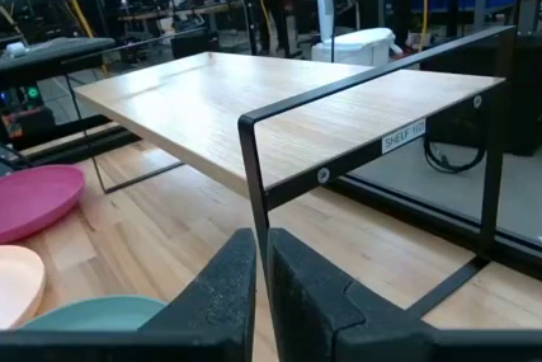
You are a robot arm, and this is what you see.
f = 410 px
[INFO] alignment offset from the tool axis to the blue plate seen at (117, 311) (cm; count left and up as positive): 10.1, -16.9
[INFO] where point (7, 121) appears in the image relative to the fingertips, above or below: above
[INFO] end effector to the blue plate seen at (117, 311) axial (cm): 17.7
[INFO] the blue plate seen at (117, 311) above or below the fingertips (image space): below
